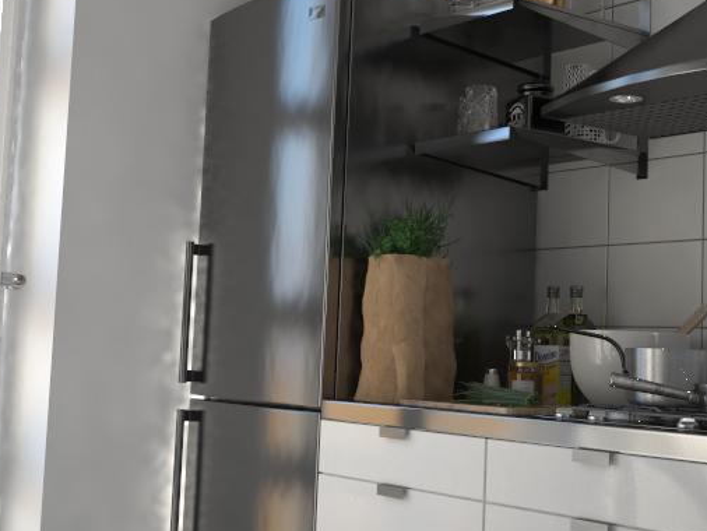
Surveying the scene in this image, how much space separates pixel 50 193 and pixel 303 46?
2.42ft

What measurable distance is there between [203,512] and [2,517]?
1.73ft

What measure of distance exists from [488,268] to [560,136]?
44 centimetres

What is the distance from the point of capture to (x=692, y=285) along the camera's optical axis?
2.76 meters

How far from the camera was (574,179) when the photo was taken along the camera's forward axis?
3062 mm

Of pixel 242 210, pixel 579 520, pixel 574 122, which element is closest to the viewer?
pixel 579 520

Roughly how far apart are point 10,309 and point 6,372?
16 cm

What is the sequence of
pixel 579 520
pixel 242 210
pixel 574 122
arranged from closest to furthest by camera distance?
pixel 579 520 < pixel 574 122 < pixel 242 210

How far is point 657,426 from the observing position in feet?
6.86

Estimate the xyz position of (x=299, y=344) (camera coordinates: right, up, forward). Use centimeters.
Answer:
(-12, -18, 278)

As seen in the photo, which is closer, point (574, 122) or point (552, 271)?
point (574, 122)

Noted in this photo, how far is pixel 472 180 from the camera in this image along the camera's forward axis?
3.02 metres

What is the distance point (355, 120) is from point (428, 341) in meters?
0.53

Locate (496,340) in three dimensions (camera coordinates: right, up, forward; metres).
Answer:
(0.35, -0.18, 3.05)

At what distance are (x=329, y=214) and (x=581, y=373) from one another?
2.11ft

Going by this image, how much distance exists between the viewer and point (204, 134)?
3.22 metres

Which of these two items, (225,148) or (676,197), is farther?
(225,148)

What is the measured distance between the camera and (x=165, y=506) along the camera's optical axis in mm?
3127

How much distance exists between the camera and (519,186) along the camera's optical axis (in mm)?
3113

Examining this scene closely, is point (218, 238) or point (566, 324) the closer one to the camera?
point (566, 324)

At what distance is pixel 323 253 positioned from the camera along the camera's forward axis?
2.75m

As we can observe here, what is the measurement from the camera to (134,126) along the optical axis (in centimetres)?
311

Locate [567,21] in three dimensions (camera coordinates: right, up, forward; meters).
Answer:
(0.48, 0.54, 2.76)
